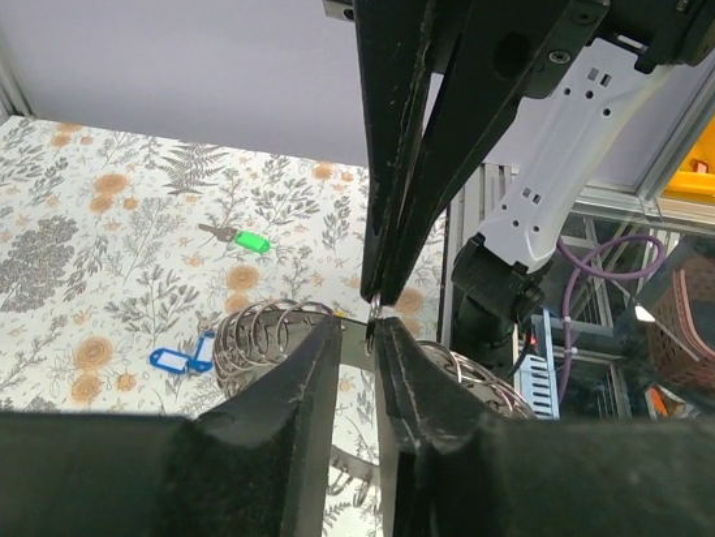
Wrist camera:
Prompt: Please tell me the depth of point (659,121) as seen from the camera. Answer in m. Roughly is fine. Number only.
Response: 0.68

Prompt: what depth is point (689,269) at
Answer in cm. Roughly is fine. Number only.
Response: 78

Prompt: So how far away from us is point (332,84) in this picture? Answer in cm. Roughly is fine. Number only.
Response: 74

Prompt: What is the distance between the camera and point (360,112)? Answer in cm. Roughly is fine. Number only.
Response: 76

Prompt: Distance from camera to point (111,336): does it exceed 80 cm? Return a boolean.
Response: False

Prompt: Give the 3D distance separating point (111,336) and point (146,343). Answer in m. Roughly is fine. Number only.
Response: 0.04

